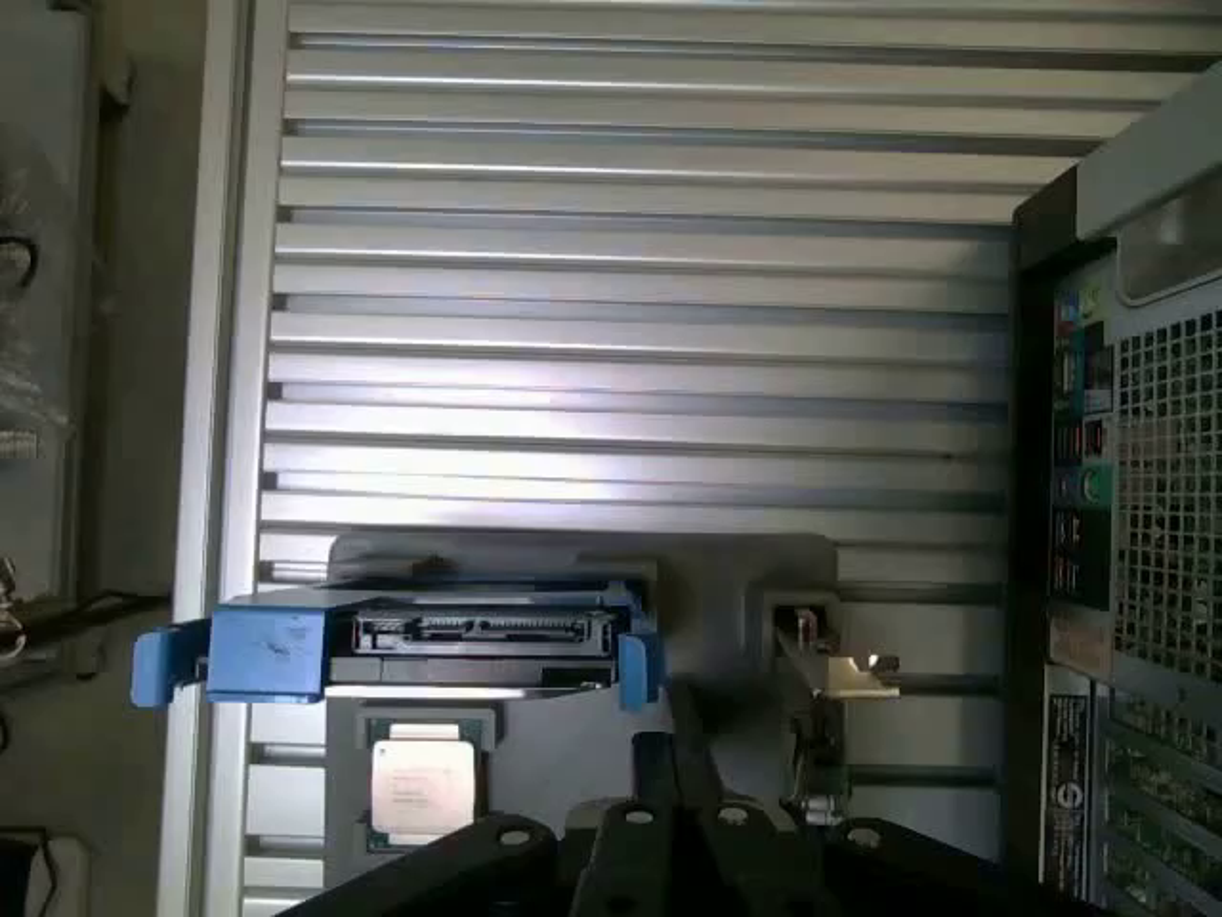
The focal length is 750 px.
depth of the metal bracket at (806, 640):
27.3 cm.
